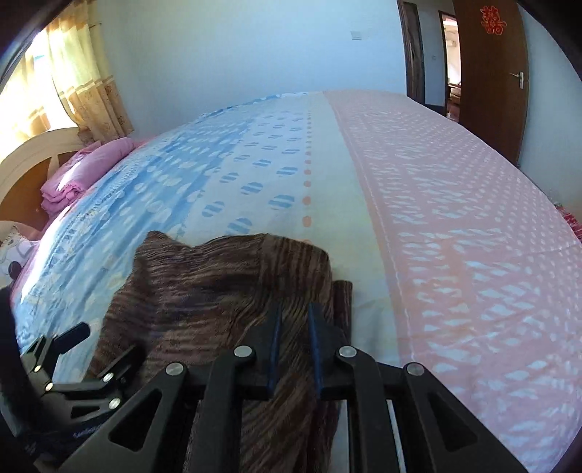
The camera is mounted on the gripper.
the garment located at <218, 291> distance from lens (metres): 0.14
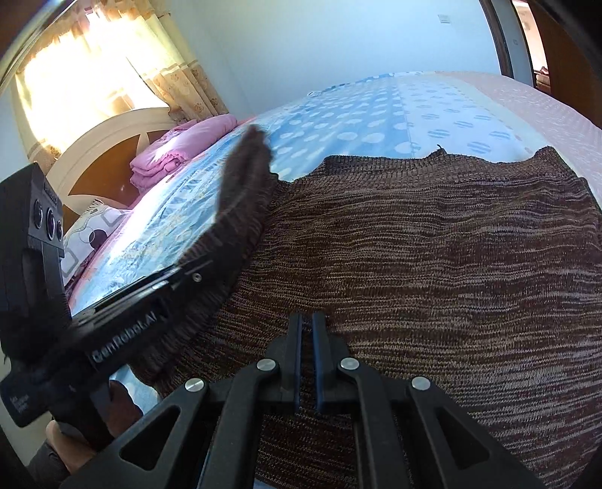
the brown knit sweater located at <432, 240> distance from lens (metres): 0.12
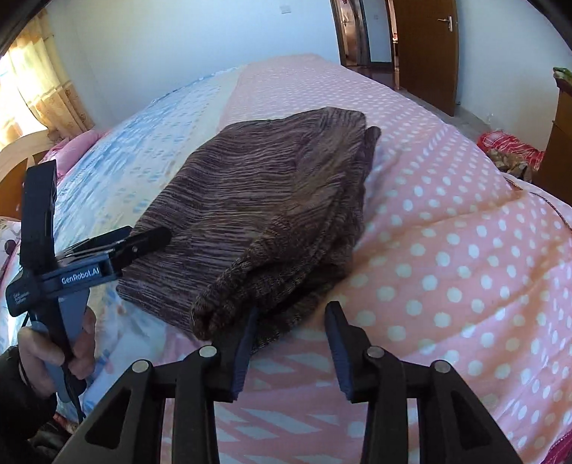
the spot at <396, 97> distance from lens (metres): 0.38
